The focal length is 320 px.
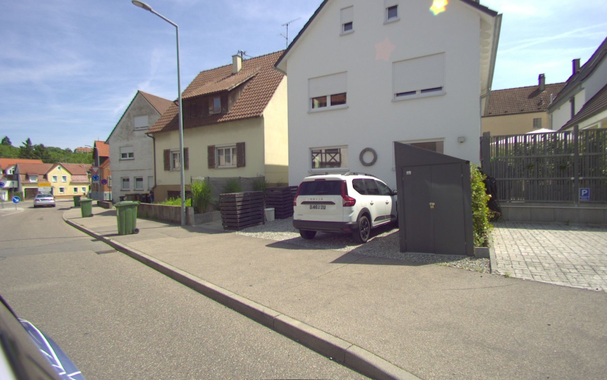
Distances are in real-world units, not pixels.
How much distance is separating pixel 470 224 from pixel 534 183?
4490 millimetres

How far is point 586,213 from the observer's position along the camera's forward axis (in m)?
7.83

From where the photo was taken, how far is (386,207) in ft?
28.1

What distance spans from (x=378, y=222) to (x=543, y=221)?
4.31 metres

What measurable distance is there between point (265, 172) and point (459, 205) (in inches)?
485

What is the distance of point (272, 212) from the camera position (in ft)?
39.5

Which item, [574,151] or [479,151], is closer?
[574,151]

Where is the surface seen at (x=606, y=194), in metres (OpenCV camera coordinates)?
(7.50, 0.14, 7.70)

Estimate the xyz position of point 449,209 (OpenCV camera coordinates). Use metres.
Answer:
(2.66, 0.35, 5.57)

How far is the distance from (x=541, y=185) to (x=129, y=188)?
3313 cm

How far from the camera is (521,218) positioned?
850cm

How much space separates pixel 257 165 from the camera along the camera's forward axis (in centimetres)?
1708

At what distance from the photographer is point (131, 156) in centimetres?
3202

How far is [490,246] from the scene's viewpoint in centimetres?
536

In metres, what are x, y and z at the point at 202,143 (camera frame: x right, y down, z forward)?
(-5.87, -2.68, 19.15)

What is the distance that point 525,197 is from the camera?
28.0 ft

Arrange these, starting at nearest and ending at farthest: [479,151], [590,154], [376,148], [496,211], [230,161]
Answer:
1. [496,211]
2. [590,154]
3. [479,151]
4. [376,148]
5. [230,161]

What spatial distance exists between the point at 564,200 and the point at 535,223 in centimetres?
90

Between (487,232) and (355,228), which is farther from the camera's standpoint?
(355,228)

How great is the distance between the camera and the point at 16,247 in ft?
30.0

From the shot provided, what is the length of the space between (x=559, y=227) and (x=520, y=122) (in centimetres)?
2429

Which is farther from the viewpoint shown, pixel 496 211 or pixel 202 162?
pixel 202 162

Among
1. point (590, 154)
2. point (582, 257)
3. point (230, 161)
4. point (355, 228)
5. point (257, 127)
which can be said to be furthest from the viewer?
point (230, 161)
